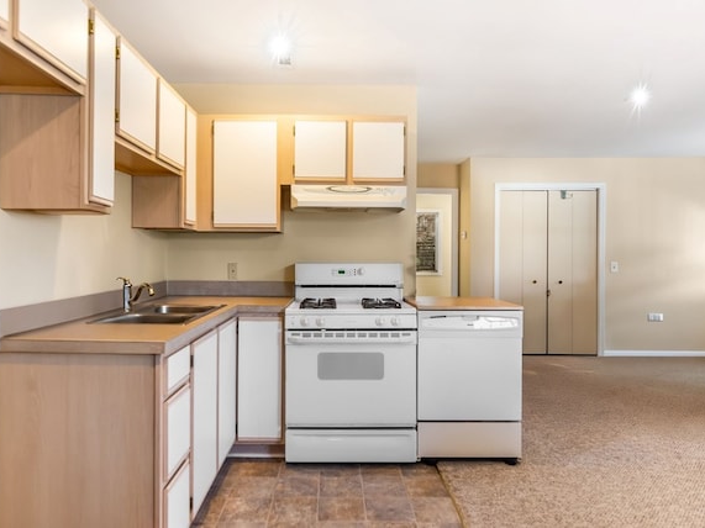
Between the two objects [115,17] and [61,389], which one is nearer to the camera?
[61,389]

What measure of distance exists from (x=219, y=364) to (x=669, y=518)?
2259mm

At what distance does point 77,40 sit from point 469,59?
2209mm

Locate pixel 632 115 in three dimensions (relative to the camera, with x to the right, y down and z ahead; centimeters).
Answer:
(242, -129, 397)

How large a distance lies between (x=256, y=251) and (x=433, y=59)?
1.75 meters

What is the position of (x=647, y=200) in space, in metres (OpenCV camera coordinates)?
(3.54, -0.77, 5.52)

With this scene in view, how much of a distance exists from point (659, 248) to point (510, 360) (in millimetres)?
4100

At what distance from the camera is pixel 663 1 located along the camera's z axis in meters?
2.19

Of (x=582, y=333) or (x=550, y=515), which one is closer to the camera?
(x=550, y=515)

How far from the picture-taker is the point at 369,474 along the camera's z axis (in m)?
2.52

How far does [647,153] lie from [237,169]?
4.86 metres

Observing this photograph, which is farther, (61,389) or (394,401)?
(394,401)

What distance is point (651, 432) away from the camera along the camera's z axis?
10.4ft

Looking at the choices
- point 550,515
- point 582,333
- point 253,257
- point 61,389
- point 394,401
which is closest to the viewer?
point 61,389

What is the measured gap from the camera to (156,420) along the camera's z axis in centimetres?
153

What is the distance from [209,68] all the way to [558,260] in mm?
4526

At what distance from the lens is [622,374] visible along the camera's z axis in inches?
185

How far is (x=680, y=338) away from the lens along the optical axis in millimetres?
5509

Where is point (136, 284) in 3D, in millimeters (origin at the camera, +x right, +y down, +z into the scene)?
(-1338, 126, 2724)

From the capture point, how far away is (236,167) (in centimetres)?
291

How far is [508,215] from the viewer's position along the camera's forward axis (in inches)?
218

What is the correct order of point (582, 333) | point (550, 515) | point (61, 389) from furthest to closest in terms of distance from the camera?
point (582, 333)
point (550, 515)
point (61, 389)

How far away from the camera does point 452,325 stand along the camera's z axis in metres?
2.60
